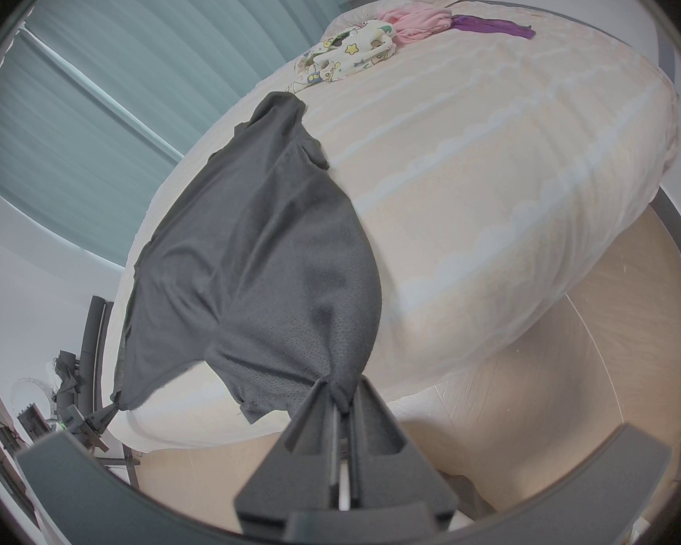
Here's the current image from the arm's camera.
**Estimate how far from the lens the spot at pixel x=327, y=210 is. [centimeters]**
That's 14.9 cm.

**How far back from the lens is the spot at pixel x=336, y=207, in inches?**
5.8 in, roughly.

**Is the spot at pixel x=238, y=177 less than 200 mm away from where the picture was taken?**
no

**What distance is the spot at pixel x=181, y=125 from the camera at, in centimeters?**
Close to 104.0 cm.

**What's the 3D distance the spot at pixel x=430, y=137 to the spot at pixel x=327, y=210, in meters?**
I'd say 0.109 m.

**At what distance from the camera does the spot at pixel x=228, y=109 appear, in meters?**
That's 1.115 m.

